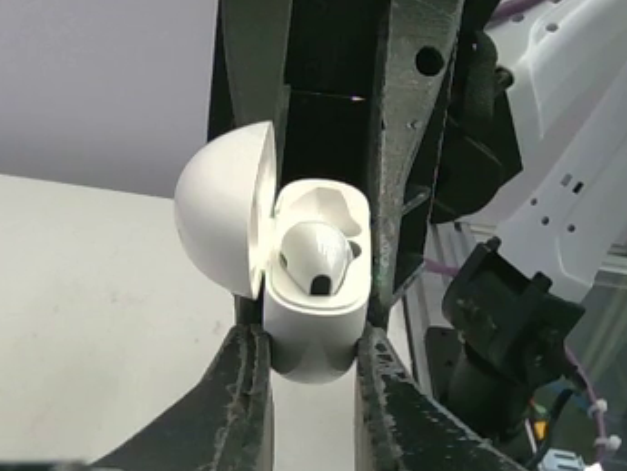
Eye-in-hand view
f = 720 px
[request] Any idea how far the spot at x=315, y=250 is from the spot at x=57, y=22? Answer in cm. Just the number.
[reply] 67.5
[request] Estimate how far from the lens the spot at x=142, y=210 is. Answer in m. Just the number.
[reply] 0.742
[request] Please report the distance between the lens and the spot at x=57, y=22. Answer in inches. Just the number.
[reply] 28.2
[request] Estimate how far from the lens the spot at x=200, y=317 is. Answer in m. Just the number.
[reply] 0.614
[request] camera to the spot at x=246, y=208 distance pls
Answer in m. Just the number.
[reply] 0.124
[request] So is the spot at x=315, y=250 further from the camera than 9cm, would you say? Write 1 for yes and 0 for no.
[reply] 1
